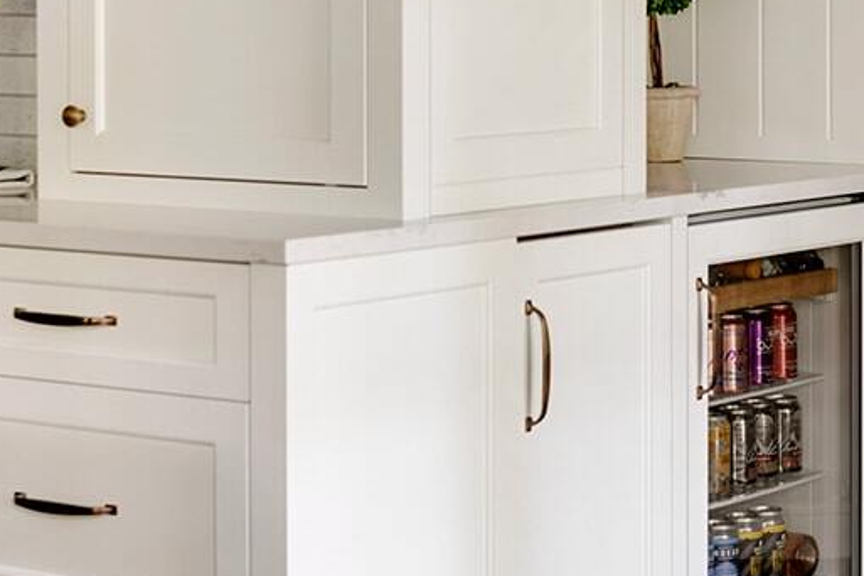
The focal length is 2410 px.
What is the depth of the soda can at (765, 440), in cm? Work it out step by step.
Edges: (764, 400), (766, 480)
Actual span: about 13.0 cm
Apparent span = sqrt((766 - 764)^2 + (480 - 400)^2) = 80 px
Distance = focal length * actual span / apparent span = 2410 * 13.0 / 80 = 391.6 cm
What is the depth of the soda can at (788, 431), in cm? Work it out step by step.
Edges: (787, 396), (792, 475)
Actual span: about 12.9 cm
Apparent span = sqrt((792 - 787)^2 + (475 - 396)^2) = 79 px
Distance = focal length * actual span / apparent span = 2410 * 12.9 / 79 = 393.5 cm
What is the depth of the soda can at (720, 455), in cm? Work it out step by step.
Edges: (720, 410), (720, 499)
Actual span: about 14.0 cm
Apparent span = 499 - 410 = 89 px
Distance = focal length * actual span / apparent span = 2410 * 14.0 / 89 = 379.1 cm
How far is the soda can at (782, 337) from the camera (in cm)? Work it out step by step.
Edges: (783, 302), (785, 381)
Actual span: about 12.9 cm
Apparent span = sqrt((785 - 783)^2 + (381 - 302)^2) = 79 px
Distance = focal length * actual span / apparent span = 2410 * 12.9 / 79 = 393.5 cm
